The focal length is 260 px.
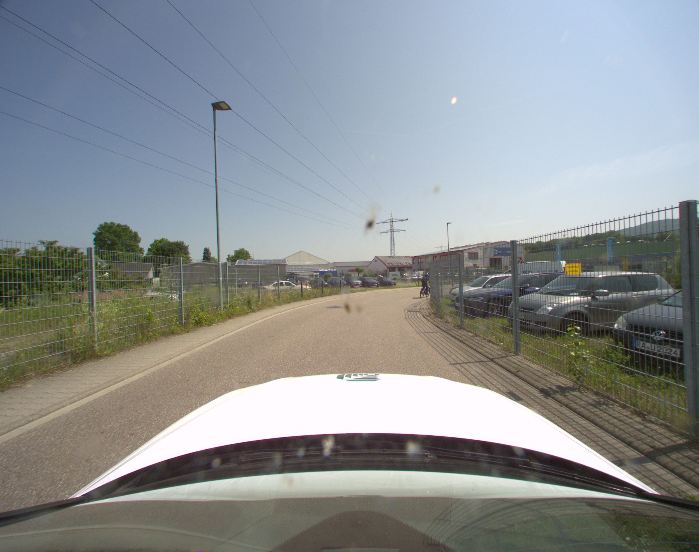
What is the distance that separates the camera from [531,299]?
4.34 metres

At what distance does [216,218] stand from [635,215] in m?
10.3

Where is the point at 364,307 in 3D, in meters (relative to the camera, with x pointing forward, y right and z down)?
(12.93, 0.50, 1.60)

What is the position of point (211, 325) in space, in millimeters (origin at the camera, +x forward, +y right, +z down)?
(8198, -4471, 1578)

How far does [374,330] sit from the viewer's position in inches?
291

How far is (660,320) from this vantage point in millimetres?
2526

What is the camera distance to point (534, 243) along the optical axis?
4229mm

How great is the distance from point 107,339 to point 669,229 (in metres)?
8.72

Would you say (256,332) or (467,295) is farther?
(256,332)

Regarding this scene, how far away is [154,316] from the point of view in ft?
20.4

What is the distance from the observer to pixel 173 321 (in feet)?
23.4

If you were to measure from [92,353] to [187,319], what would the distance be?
303 centimetres

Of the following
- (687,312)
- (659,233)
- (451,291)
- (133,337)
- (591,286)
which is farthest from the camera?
(451,291)

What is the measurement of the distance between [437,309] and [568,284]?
20.8 feet

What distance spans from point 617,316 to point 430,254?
242 ft

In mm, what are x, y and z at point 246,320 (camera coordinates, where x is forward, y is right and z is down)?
(8967, -3705, 1557)

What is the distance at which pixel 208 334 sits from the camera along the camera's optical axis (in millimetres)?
6957

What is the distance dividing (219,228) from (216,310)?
291 centimetres

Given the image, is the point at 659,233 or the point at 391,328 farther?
the point at 391,328

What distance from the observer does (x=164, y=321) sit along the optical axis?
7.21 m

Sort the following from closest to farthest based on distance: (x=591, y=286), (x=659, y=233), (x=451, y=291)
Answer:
(x=659, y=233), (x=591, y=286), (x=451, y=291)

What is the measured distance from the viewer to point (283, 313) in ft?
36.5

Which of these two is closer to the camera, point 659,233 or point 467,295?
point 659,233
